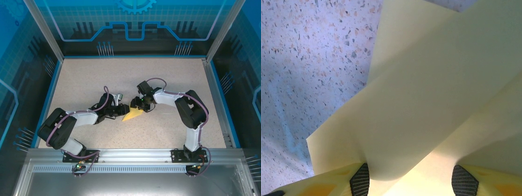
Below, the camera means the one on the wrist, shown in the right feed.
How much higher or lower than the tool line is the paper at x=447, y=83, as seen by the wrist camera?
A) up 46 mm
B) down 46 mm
A

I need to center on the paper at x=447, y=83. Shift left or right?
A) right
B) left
A

